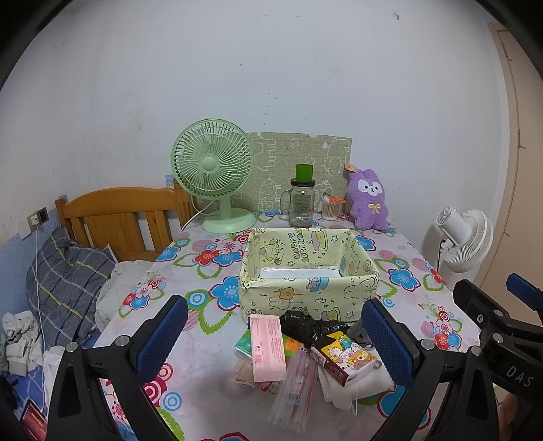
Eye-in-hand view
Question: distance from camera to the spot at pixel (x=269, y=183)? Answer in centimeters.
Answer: 73 centimeters

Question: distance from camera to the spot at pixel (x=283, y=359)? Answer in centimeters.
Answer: 22 centimeters

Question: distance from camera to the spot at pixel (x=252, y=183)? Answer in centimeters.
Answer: 73 centimeters

